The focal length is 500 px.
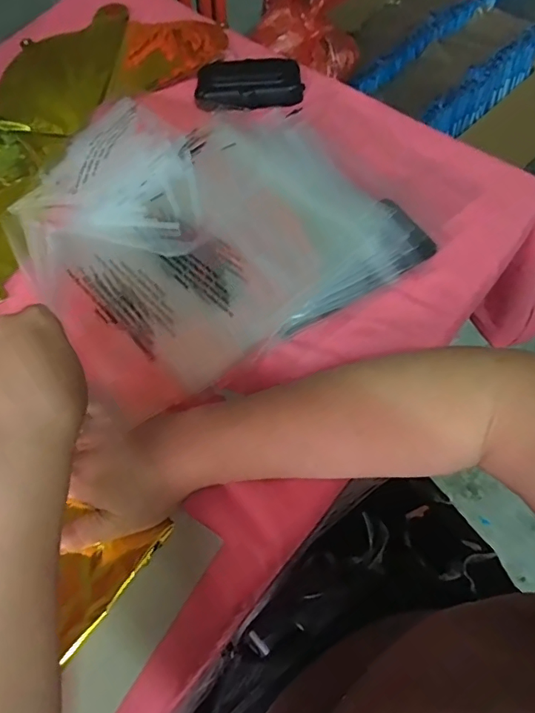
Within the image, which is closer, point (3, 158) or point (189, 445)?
point (189, 445)

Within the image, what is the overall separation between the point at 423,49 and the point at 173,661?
3.836ft

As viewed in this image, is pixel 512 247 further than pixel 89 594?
Yes

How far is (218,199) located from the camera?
1.491 ft

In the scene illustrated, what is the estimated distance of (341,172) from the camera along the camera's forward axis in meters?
0.471

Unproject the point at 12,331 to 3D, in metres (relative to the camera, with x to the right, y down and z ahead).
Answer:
(-0.149, -0.014, 0.286)

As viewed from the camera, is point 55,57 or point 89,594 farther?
point 55,57

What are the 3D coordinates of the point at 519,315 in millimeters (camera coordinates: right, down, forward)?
(268, -44, 543)

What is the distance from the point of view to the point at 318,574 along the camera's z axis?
400 millimetres

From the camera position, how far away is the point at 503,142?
3.691 feet

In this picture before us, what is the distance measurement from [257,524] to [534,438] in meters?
0.174

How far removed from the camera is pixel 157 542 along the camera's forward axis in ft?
1.091

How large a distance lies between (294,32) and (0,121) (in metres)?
0.540

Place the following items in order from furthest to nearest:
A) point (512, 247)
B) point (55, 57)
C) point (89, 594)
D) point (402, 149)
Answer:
1. point (55, 57)
2. point (402, 149)
3. point (512, 247)
4. point (89, 594)

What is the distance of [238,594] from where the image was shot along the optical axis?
1.028 feet

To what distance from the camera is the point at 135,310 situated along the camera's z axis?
15.61 inches

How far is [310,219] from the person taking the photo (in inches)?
17.12

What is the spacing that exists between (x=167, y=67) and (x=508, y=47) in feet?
2.667

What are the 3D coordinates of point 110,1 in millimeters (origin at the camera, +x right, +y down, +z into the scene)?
(-188, -423, 587)

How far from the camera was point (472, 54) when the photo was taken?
39.81 inches

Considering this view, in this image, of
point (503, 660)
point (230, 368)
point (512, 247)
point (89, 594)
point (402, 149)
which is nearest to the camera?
point (503, 660)

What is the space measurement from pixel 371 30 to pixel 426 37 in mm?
117

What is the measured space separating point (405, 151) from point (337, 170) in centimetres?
6.7
